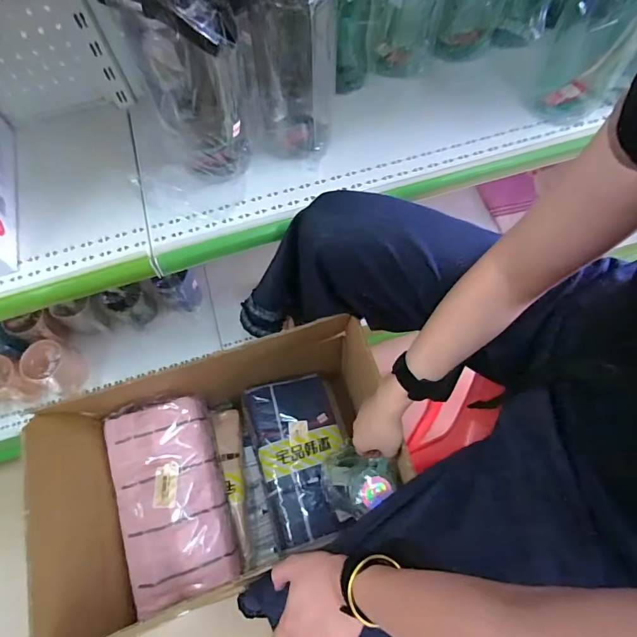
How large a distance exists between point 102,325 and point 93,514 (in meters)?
0.426

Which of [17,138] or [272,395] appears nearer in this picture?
[17,138]

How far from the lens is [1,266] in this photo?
55.5cm

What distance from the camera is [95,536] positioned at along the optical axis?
24.99 inches

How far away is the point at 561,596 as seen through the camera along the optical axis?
0.229 meters

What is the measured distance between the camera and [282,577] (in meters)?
0.468

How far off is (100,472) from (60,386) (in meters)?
0.254

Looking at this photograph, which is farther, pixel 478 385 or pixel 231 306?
pixel 231 306

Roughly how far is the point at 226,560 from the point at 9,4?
0.917 metres

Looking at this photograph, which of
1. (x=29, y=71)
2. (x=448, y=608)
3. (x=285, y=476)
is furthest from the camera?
(x=285, y=476)

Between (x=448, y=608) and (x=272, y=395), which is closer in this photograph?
(x=448, y=608)

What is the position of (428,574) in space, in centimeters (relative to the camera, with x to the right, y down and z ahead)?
(8.6, 20.0, 31.5)

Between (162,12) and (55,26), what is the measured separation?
1.019 ft

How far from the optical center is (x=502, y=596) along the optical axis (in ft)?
0.818

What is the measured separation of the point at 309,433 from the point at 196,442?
23.4cm

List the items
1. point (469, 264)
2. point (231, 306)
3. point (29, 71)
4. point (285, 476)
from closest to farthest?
point (469, 264)
point (29, 71)
point (285, 476)
point (231, 306)

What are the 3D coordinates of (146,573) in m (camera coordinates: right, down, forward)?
(-0.296, 0.439, 0.695)

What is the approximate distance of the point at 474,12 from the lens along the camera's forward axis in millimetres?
698

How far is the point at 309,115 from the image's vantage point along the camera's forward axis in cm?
66.4

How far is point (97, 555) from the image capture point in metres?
0.613

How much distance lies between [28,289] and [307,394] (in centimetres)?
56.5

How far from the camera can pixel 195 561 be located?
0.698 m

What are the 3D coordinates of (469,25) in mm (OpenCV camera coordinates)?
(272, -525, 723)
